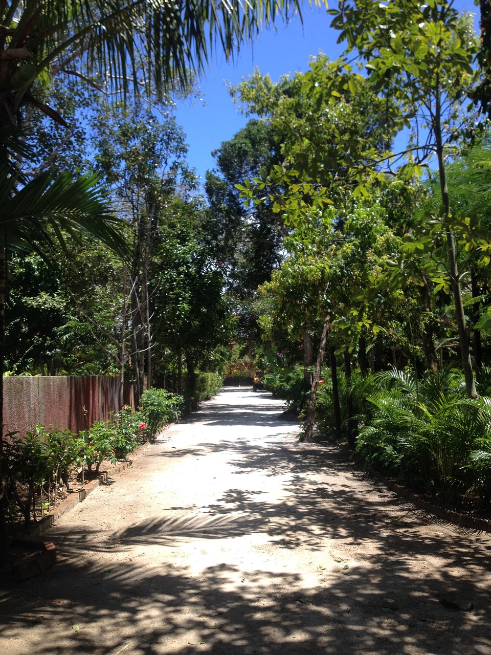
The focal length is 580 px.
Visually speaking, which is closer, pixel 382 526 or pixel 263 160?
pixel 382 526

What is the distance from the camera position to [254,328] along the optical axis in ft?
106

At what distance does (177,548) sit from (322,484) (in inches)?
160

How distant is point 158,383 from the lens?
28047 millimetres

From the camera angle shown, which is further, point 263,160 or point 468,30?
point 263,160

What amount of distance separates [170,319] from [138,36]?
13.2m

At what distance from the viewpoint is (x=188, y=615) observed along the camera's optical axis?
4148 millimetres

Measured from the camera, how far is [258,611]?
4.21 m

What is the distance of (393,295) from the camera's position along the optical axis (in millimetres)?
7512

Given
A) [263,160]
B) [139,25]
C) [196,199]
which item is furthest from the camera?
[263,160]

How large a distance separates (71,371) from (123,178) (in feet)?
20.7

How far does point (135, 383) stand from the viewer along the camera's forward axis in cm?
1794

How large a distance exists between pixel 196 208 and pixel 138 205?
261 centimetres

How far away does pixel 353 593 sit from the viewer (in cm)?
455

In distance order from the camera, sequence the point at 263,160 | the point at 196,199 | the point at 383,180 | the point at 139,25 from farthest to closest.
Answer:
the point at 263,160
the point at 196,199
the point at 383,180
the point at 139,25

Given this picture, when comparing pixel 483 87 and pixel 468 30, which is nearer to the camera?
pixel 483 87

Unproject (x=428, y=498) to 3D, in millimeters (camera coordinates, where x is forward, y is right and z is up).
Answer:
(7535, 2369, -2211)

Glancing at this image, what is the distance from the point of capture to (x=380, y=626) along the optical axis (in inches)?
155

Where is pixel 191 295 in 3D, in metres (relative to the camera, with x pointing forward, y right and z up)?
(20.05, -1.87, 1.12)

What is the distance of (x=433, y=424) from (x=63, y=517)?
15.8 feet

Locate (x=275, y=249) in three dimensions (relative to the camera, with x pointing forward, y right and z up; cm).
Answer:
(2603, 136, 348)

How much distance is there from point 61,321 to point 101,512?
10018mm

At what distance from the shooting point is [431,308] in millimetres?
12852
